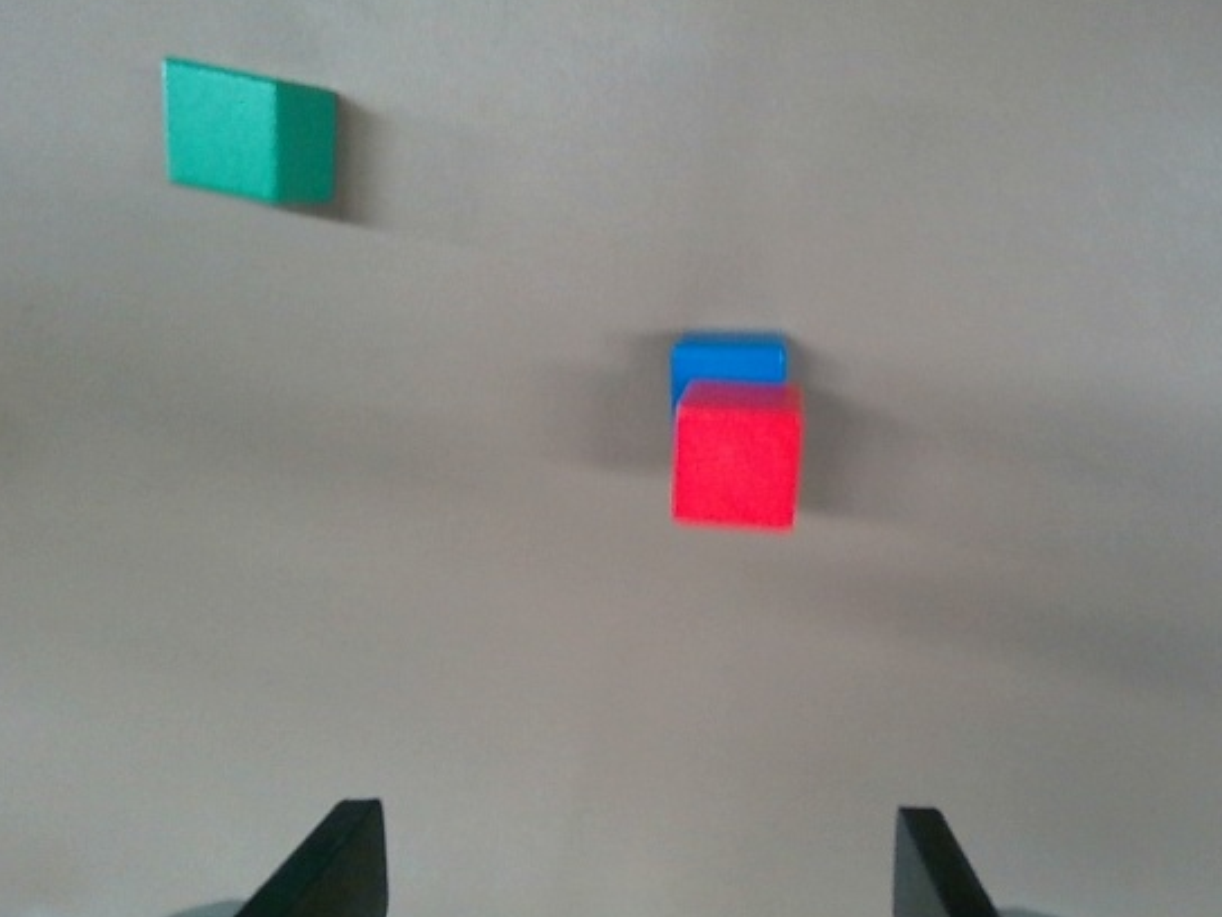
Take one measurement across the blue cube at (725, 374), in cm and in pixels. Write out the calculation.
Physical size ≈ 5.2 cm
Opposite edges: (670, 374), (789, 374)
Size in pixels = 789 − 670 = 119 px
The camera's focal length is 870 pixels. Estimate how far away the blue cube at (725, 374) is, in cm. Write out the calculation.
Depth = focal length × physical size ÷ size in pixels = 870 × 5.2 ÷ 119 = 38.0 cm
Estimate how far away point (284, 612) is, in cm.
49.2
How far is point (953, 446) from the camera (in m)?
0.426
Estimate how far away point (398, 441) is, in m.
0.451
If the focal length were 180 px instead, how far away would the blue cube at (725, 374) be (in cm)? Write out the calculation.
Depth = focal length × physical size ÷ size in pixels = 180 × 5.2 ÷ 119 = 7.9 cm
